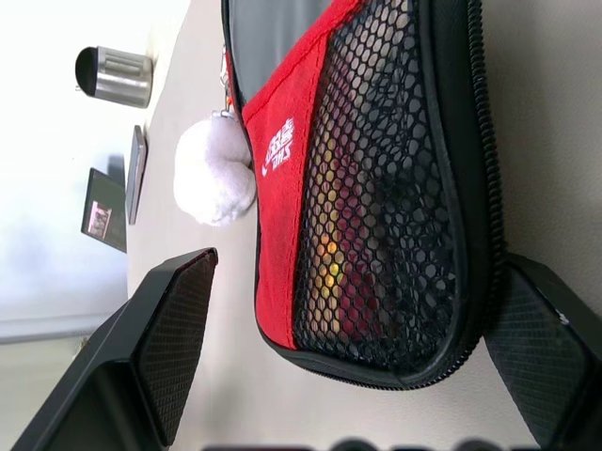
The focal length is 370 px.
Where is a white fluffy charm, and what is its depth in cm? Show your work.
Location: (213, 178)
Edge pixels: (214, 114), (214, 225)
Apparent size = 225 - 114 = 111 px
Real size: about 7.6 cm
Depth = focal length * real size / apparent size = 370 * 7.6 / 111 = 25.3 cm
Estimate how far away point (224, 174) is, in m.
0.24
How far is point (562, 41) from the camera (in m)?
0.09
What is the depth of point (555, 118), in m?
0.09
